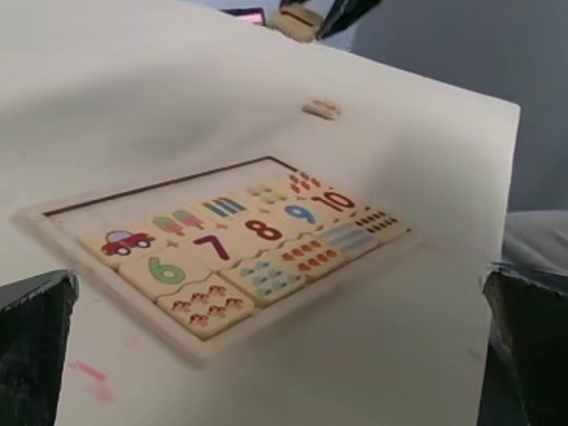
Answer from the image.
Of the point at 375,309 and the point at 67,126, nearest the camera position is the point at 375,309.
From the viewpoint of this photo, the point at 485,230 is 414mm away.
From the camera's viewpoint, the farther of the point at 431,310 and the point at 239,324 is the point at 431,310.
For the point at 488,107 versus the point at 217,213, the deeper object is the point at 488,107.
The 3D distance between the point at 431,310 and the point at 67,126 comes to 251mm.
